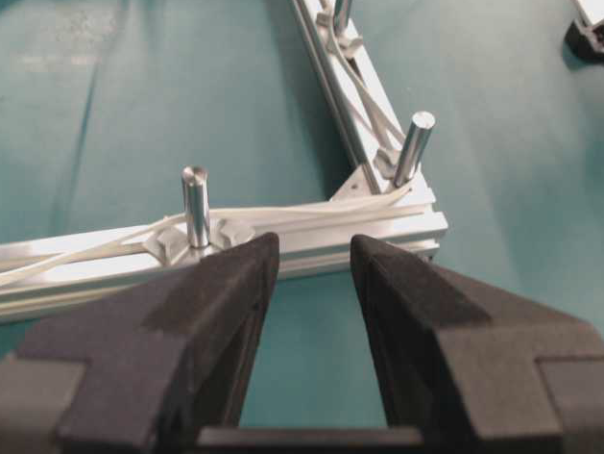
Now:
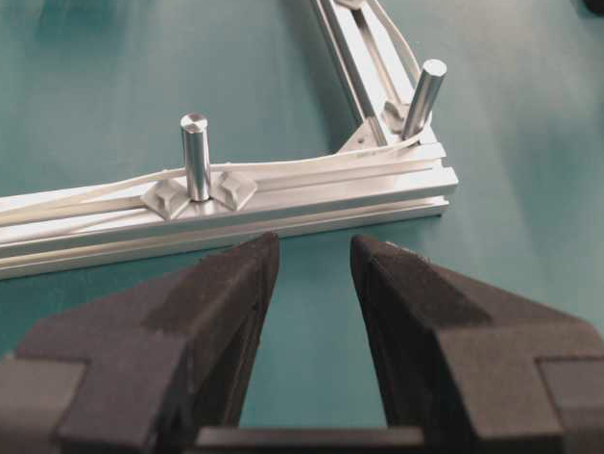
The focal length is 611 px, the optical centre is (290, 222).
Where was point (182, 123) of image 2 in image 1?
[183, 175]
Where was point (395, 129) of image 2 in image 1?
[387, 175]
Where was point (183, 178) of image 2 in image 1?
[184, 224]
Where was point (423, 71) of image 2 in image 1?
[412, 124]
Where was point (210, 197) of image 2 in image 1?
[209, 243]
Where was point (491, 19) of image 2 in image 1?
[479, 66]
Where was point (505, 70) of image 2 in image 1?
[494, 116]
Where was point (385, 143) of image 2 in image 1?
[377, 189]
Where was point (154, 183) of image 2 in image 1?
[155, 230]
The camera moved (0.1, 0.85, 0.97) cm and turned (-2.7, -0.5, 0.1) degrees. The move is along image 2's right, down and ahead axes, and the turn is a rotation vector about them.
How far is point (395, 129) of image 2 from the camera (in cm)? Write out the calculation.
Match in image 1: (387, 175)
Lens distortion: small
With the camera's turn undone = (387, 175) rotated by (2.7, 0.5, -0.1) degrees = (393, 146)
Shift in y = 146 - 129 = 17 px
Pixels from centre = 146 - 222 = -76 px
Depth = (focal length · move down - pixels from centre · move ahead) / shift = (611 · 0.85 - (-76) · 0.97) / 17 = (519.35 - (-73.72)) / 17 = 593.07 / 17 = 34.9 cm
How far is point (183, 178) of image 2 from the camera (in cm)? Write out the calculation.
Match in image 1: (184, 224)
Lens distortion: small
With the camera's turn undone = (184, 224) rotated by (2.7, 0.5, -0.1) degrees = (189, 195)
Shift in y = 195 - 178 = 17 px
Pixels from centre = 195 - 222 = -27 px
Depth = (focal length · move down - pixels from centre · move ahead) / shift = (611 · 0.85 - (-27) · 0.97) / 17 = (519.35 - (-26.19)) / 17 = 545.54 / 17 = 32.1 cm
